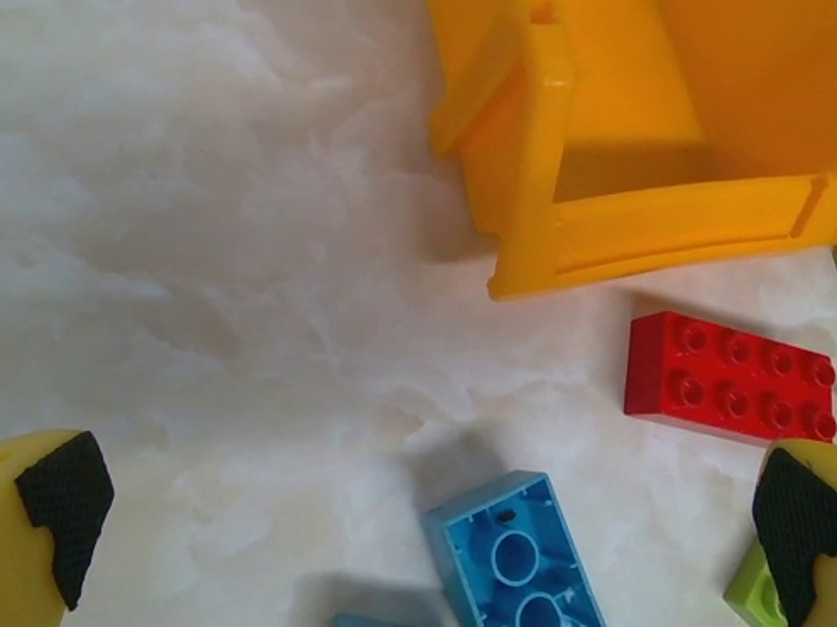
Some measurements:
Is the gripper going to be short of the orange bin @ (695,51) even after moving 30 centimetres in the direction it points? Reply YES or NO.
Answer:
NO
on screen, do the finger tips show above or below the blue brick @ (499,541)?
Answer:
above
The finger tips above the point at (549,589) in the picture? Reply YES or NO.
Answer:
YES
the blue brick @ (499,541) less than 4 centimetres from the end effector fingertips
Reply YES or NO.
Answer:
NO
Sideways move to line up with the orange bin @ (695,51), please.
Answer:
9.9 centimetres right
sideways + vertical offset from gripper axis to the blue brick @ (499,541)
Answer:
1.8 centimetres right, 7.4 centimetres down
